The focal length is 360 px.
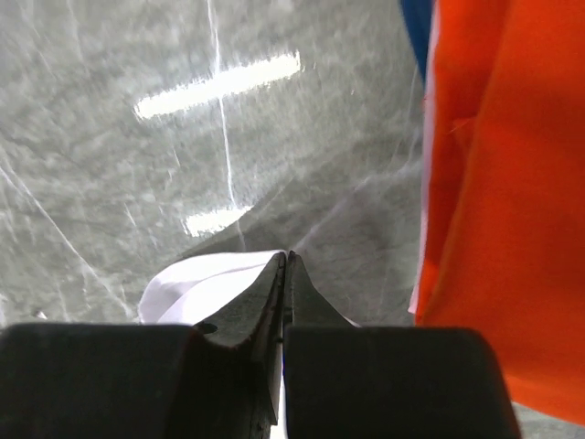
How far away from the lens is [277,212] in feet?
0.684

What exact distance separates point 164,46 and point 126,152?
67 millimetres

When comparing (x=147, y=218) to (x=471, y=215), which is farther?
(x=147, y=218)

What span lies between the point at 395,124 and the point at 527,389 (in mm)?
118

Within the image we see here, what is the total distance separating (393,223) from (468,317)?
92 mm

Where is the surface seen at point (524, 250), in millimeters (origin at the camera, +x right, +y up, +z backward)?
(60, -9, -96)

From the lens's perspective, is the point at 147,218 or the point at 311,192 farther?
the point at 147,218

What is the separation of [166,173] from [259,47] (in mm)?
91

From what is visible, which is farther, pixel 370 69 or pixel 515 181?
pixel 370 69

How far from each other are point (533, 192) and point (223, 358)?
0.086m

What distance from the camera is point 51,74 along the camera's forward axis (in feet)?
0.648

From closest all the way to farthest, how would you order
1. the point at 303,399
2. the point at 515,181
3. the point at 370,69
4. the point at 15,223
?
the point at 303,399, the point at 515,181, the point at 370,69, the point at 15,223

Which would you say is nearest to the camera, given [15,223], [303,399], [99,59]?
[303,399]

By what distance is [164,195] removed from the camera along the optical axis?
0.721 ft

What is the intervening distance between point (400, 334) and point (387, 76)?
15.2cm

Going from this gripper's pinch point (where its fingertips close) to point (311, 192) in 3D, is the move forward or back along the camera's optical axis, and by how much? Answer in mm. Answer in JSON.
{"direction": "forward", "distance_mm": 49}

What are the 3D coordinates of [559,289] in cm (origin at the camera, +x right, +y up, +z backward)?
(7.0, -1.9, -9.6)

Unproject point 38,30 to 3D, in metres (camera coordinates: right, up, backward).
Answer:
(-0.137, 0.098, -0.187)

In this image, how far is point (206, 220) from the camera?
8.74 inches

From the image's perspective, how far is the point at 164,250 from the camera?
0.240 m

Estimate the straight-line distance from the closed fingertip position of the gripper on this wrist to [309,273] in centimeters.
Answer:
7.7

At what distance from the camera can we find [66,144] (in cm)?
21.7

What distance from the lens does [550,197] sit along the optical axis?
0.089m

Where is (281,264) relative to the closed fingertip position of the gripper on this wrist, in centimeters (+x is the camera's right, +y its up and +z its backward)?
(-0.1, 0.2, 2.0)

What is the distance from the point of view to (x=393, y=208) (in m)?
0.192

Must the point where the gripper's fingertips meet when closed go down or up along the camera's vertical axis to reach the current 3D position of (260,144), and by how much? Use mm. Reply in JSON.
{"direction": "up", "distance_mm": 58}

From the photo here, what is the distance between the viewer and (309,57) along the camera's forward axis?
6.53 inches
